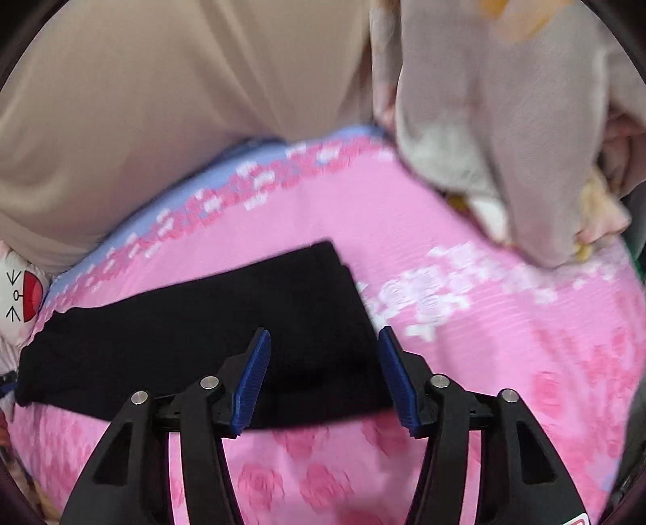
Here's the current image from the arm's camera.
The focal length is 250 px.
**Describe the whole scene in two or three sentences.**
A piece of black fabric lies folded on a pink floral sheet, with a large beige pillow or cushion behind it on the left and a soft, light-coloured blanket at the upper right. At the left edge there is part of a white item with a cartoon face on it. Black gripper fingers with blue tips reach in from the bottom.

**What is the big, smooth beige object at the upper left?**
It looks like a large pillow or cushion.

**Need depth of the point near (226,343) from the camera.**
Around 18.4 centimeters.

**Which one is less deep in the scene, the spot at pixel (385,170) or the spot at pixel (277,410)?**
The spot at pixel (277,410).

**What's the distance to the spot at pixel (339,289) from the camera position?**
Around 19.0 centimeters.

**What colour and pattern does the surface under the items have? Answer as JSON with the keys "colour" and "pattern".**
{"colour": "pink", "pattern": "floral"}

